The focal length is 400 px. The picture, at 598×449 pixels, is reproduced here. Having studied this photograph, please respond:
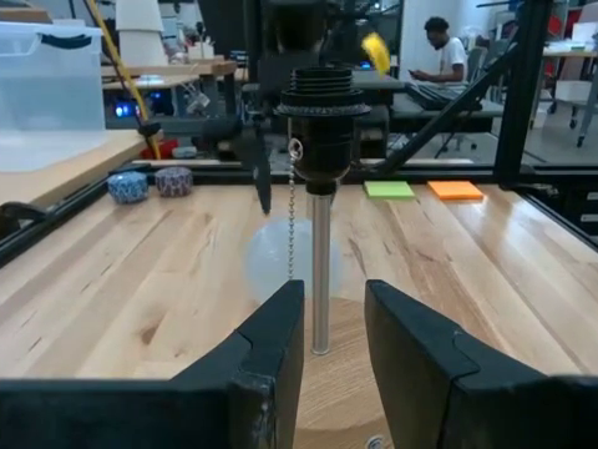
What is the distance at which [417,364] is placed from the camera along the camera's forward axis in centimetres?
7.0

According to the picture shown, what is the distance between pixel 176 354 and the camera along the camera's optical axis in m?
0.307

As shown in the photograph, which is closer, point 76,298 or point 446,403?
point 446,403

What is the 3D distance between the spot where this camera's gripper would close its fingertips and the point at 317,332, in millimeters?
191

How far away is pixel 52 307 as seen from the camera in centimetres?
36.5

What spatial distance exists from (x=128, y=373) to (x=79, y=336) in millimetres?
72

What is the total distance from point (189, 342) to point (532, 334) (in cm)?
27.4

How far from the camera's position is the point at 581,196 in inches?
23.92

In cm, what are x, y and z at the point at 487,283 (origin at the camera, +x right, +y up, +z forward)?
(18.3, -5.7, 38.8)

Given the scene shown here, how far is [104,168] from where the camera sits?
717mm

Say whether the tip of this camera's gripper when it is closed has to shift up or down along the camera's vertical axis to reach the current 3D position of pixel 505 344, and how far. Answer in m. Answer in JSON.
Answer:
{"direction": "down", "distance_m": 0.074}

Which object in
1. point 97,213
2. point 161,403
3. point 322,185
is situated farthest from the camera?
point 97,213

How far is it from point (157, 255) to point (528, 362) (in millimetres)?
373

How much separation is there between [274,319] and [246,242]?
407 mm

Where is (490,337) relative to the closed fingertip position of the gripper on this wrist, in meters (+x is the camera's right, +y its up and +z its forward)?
(0.141, -0.070, 0.208)

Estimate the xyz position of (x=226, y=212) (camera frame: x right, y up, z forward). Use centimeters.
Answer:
(-10.1, 1.6, 55.9)

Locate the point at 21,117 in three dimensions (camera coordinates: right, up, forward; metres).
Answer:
(-0.538, 0.207, 0.782)

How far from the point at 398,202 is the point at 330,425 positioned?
1.289ft

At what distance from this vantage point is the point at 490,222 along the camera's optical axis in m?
0.518

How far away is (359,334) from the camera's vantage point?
0.321 metres

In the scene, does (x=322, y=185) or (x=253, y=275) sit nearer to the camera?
(x=322, y=185)

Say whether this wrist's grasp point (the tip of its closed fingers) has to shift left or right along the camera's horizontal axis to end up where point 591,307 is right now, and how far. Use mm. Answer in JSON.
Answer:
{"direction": "right", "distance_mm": 247}

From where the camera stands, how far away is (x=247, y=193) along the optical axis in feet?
2.052

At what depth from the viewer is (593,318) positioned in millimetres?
336

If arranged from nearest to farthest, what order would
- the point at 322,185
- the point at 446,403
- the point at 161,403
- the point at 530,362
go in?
the point at 161,403
the point at 446,403
the point at 322,185
the point at 530,362

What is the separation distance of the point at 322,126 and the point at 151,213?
0.424 metres

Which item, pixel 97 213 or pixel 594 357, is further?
pixel 97 213
